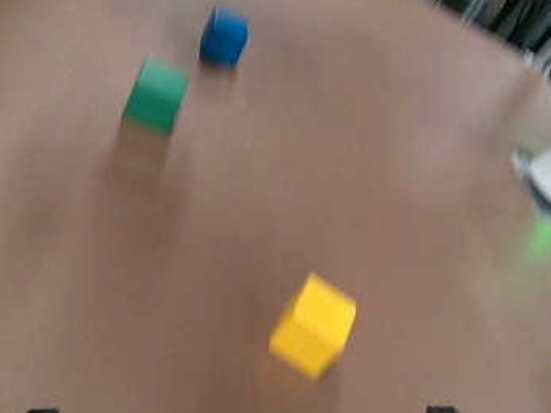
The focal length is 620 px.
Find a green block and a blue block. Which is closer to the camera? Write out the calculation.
Green block: pixel (154, 104), depth ≈ 63.1 cm
Blue block: pixel (224, 37), depth ≈ 79.1 cm
Comparison: 63.1 < 79.1
Closer to the camera: green block
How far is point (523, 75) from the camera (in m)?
1.484
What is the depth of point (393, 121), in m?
0.945
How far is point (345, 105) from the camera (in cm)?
90.5
